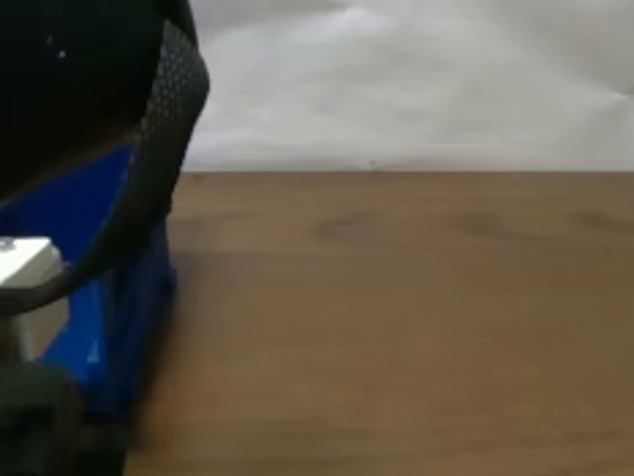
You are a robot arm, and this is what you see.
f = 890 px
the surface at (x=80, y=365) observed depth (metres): 0.351
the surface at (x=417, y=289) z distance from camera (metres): 0.482
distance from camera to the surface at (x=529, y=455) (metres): 0.361
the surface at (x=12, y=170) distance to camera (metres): 0.149
